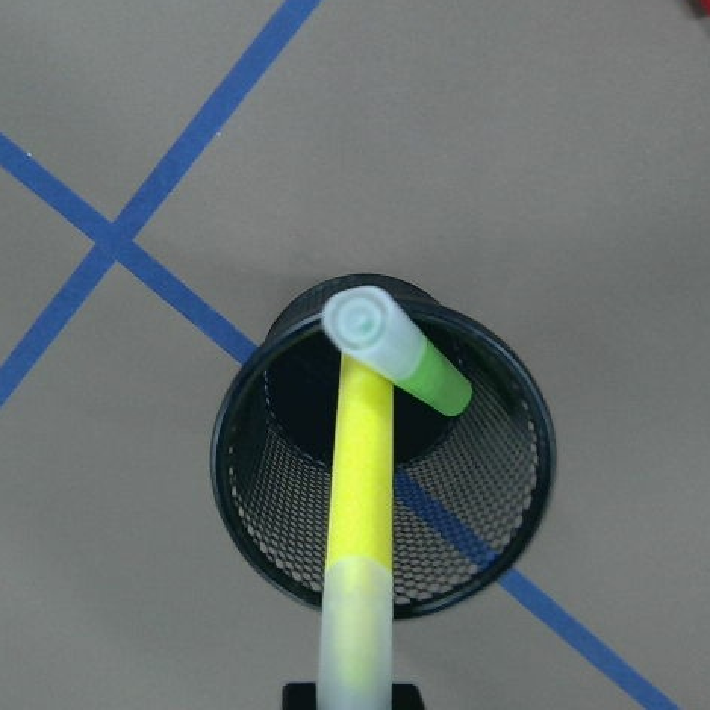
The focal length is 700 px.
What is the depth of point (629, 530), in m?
0.28
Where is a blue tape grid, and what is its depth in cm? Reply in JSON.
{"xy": [115, 236], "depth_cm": 26.8}
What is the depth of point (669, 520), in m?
0.28
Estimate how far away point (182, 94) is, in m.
0.26
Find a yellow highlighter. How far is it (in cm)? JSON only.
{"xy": [358, 585], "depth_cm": 13.9}
